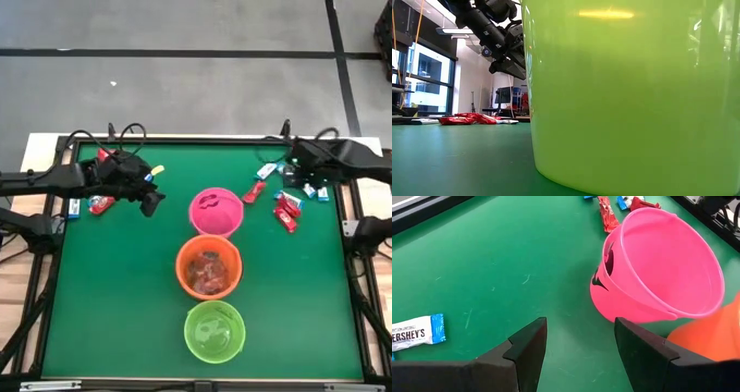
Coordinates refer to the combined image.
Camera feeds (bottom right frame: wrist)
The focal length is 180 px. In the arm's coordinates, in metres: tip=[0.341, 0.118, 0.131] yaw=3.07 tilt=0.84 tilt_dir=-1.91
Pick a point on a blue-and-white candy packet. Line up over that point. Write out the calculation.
Blue-and-white candy packet: at (416, 336)
Going straight down, the gripper lands at: (545, 354)
Gap right in the picture: about -0.143 m
Gap up in the picture: about 0.012 m
Picture right, in the arm's axes = (cos(yaw), sin(yaw)) = (cos(3.07), sin(3.07)) = (-0.997, 0.072)
Picture up, in the arm's axes = (-sin(yaw), cos(yaw)) = (-0.072, -0.997)
Move = gap right * picture right + gap up * picture up = -0.143 * (-0.997, 0.072) + 0.012 * (-0.072, -0.997) = (0.142, -0.022) m
New position = tip + move = (0.341, 0.118) + (0.142, -0.022) = (0.483, 0.096) m
Length of the move = sqrt(0.142^2 + (-0.022)^2) = 0.144 m
Lined up already (within 0.02 m)? 0.144 >= 0.02, so no
